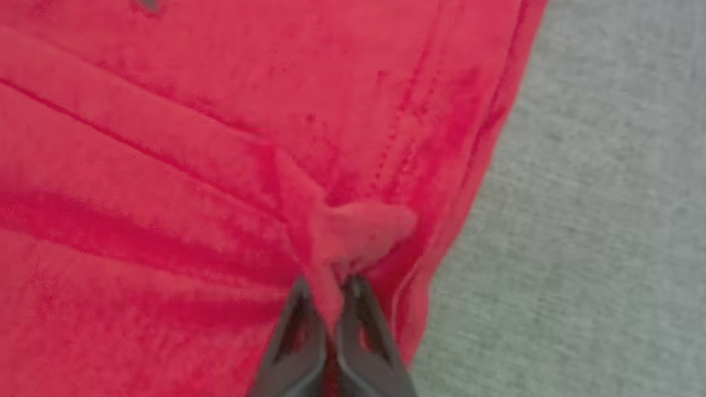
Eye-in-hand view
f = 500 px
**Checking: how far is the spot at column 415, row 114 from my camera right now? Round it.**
11 cm.

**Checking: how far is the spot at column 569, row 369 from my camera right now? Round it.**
10 cm.

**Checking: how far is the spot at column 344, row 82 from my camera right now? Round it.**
11 cm.

